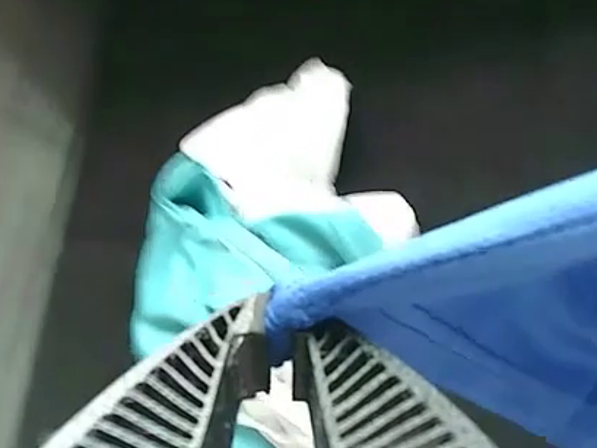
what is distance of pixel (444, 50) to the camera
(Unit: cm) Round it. 48 cm.
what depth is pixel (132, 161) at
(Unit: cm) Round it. 61 cm.
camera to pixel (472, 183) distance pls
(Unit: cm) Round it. 43 cm.
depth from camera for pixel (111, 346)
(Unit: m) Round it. 0.53 m.
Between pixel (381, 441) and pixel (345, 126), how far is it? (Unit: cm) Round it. 42 cm.
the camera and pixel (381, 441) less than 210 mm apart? Yes.
